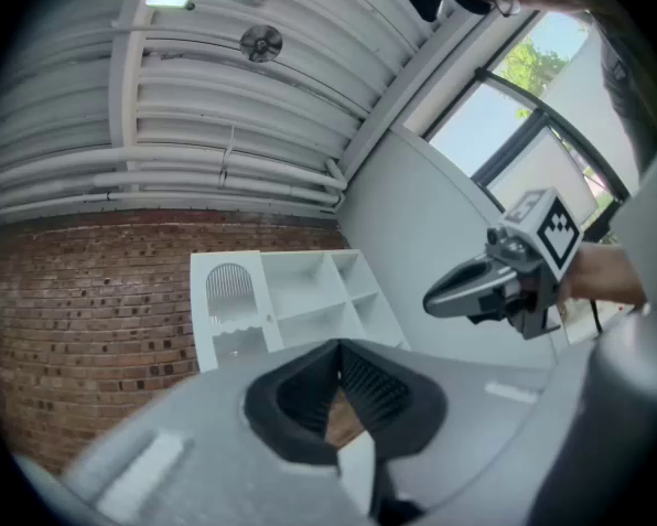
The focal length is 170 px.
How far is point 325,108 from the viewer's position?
3.426 feet

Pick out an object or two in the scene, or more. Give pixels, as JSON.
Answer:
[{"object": "window", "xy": [501, 121]}]

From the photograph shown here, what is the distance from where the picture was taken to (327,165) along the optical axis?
58.37 inches

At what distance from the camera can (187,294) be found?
2.412 ft

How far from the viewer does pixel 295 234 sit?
137.5 centimetres

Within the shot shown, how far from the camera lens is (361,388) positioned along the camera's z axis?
8.6cm

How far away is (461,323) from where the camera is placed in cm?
85.9

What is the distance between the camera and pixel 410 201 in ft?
3.654

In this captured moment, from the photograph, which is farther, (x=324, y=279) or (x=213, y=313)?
(x=324, y=279)

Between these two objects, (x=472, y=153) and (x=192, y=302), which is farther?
(x=472, y=153)

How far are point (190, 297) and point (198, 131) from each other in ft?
3.756

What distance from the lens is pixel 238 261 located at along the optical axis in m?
0.677

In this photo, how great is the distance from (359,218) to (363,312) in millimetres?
857

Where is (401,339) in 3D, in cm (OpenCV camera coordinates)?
(45.3, 47.5, 93.4)

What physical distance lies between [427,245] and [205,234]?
1.511m

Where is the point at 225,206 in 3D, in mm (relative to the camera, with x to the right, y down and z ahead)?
(-798, -432, 1131)

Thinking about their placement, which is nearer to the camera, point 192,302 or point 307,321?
point 192,302

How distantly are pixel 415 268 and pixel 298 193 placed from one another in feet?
3.439
